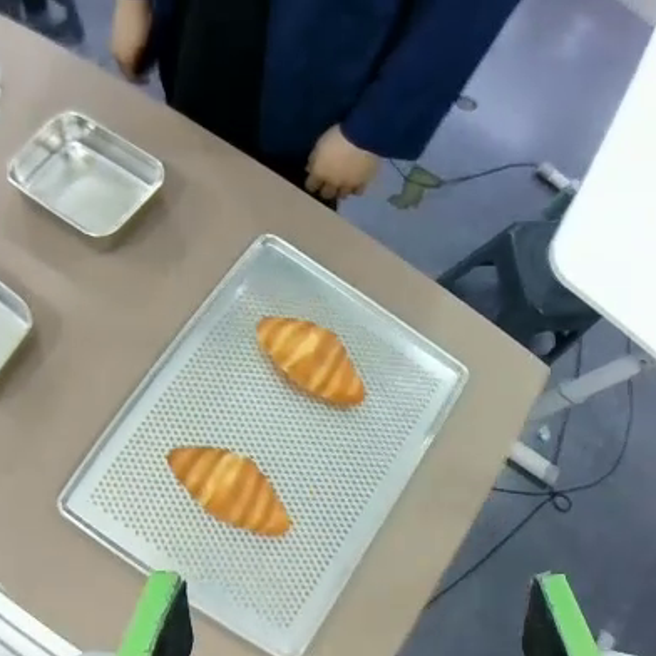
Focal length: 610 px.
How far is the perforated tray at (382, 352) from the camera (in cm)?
68.5
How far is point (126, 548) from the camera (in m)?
0.602
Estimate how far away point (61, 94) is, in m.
0.703
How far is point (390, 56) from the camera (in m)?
0.649
